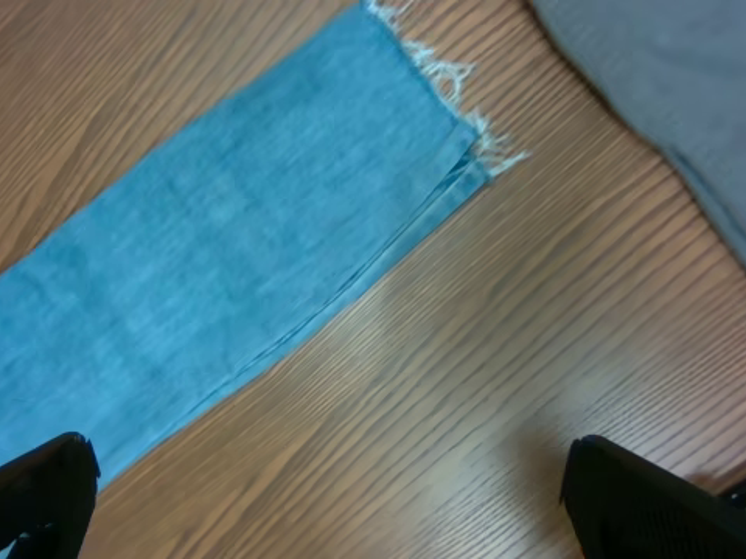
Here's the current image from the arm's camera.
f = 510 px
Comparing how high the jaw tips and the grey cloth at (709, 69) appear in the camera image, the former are lower.
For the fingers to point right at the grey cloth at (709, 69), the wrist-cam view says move up.
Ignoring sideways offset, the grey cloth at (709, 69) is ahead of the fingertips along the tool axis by 0.24 m.
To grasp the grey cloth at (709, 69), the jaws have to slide right.
